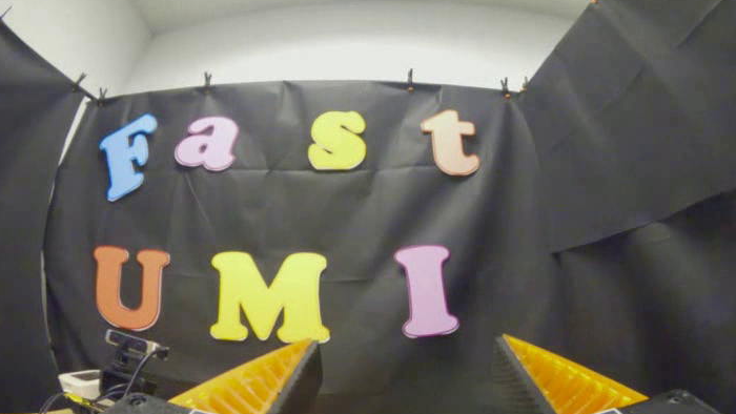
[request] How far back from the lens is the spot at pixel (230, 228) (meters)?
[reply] around 0.961 meters
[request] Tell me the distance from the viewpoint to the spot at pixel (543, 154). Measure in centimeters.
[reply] around 97.1 centimeters
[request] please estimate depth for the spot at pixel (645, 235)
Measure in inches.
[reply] around 21.5 inches
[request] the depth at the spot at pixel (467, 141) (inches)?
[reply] around 42.1 inches
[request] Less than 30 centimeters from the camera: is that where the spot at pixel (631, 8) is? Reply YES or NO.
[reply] NO
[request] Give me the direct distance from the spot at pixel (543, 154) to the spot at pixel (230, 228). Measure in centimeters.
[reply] around 100.8 centimeters
